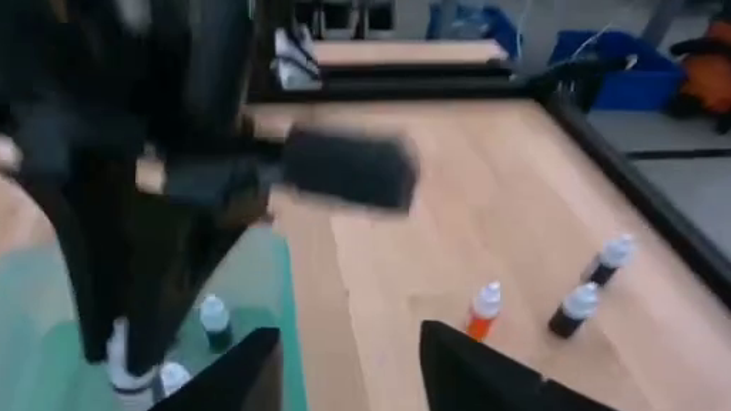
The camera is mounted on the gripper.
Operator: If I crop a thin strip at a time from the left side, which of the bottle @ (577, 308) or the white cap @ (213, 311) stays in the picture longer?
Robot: the bottle
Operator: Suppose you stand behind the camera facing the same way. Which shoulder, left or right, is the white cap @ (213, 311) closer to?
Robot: left
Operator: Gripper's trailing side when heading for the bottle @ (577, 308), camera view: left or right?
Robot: left
